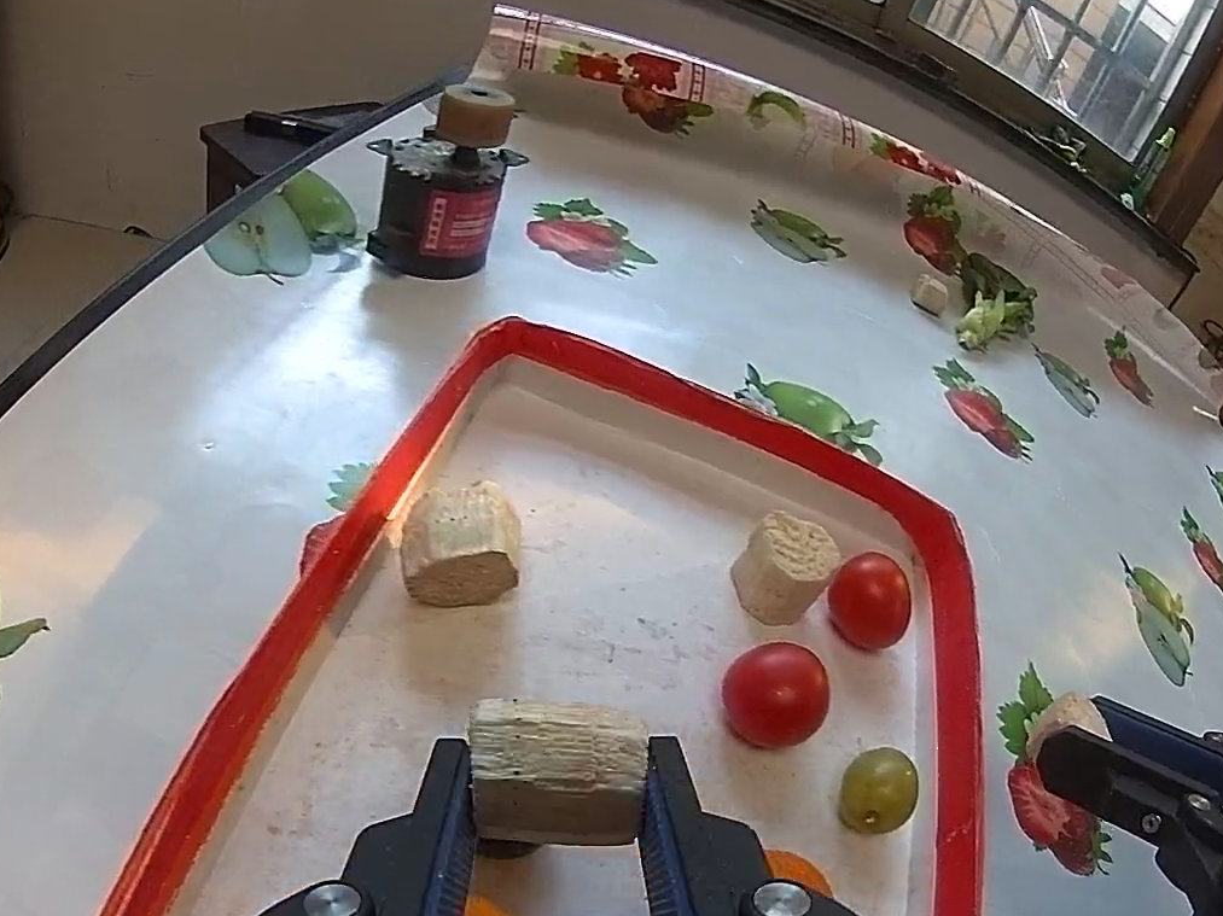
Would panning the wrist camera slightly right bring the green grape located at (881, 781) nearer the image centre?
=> yes
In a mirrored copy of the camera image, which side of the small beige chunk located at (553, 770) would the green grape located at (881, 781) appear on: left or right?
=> left
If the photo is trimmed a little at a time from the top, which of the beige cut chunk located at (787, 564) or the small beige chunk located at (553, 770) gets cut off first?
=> the beige cut chunk
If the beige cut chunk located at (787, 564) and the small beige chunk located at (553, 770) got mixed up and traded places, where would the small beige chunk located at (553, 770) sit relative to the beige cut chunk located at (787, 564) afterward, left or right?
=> right
